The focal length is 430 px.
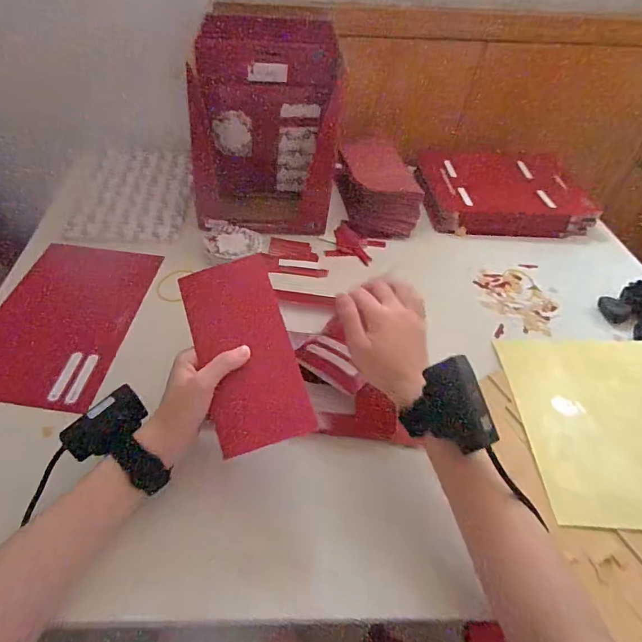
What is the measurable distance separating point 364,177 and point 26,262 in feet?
1.774

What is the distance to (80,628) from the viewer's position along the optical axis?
328 mm

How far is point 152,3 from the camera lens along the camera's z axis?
68.3 centimetres

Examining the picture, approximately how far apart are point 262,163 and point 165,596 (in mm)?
556

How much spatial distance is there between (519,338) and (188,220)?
499 mm

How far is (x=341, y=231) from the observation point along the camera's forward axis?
70.6 centimetres

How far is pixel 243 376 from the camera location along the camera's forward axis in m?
0.377

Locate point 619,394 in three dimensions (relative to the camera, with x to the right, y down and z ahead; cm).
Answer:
(33.0, 8.1, 52.5)

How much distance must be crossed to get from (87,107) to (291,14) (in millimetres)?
392

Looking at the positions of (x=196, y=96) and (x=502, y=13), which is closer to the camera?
(x=196, y=96)

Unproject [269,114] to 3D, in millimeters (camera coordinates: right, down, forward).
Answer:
(-77, -306, 625)

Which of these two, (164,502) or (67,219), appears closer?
(164,502)

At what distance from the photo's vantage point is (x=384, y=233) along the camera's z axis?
0.711 metres

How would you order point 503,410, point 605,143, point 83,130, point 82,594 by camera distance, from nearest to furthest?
1. point 82,594
2. point 503,410
3. point 83,130
4. point 605,143

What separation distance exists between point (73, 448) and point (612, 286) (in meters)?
0.702

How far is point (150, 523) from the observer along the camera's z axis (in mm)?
369

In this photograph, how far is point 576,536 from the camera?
1.356ft

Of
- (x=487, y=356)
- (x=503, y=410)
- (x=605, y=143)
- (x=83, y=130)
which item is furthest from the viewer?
(x=605, y=143)

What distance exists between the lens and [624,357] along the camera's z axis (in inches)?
21.99

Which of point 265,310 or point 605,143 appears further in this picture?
point 605,143

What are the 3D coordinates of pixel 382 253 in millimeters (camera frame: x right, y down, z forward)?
(92, -106, 676)

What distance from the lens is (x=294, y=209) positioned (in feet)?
2.229

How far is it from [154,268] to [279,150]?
0.849 feet
